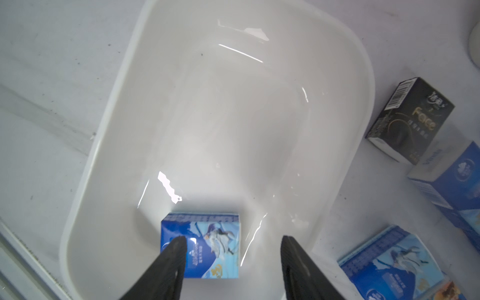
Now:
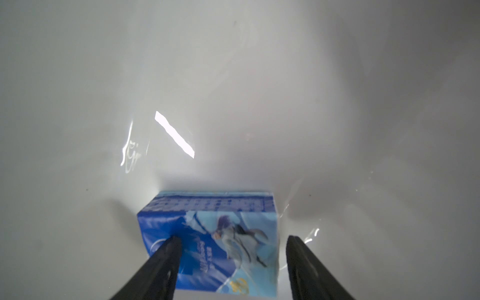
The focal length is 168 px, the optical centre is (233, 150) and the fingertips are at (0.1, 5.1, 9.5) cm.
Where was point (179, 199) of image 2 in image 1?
[184, 215]
